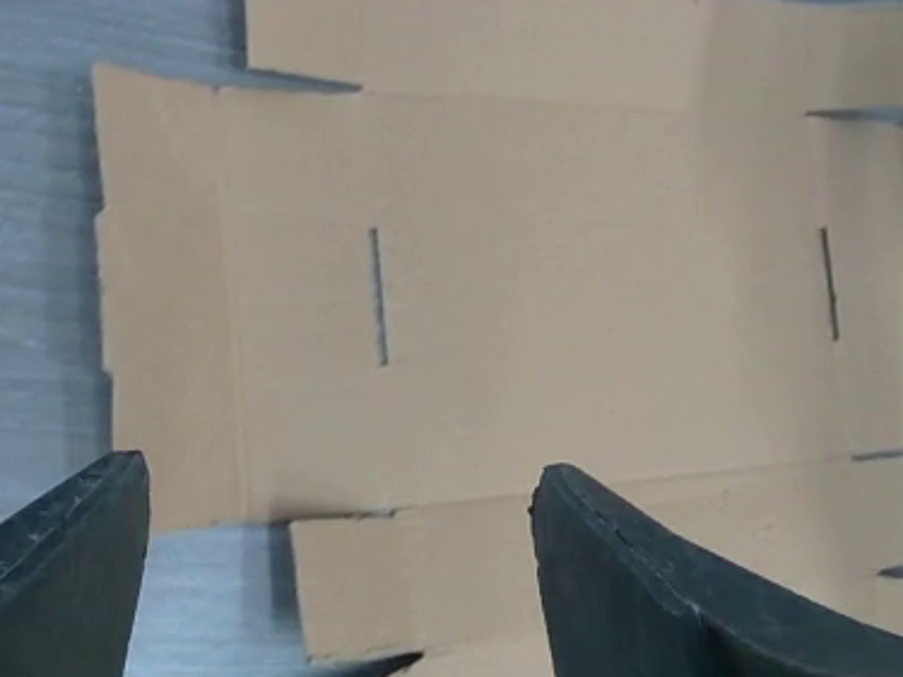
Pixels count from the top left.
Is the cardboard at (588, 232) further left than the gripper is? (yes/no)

no

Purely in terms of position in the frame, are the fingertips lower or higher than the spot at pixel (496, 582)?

higher

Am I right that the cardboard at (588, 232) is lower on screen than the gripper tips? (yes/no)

no

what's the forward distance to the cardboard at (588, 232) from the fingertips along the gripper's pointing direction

25 cm

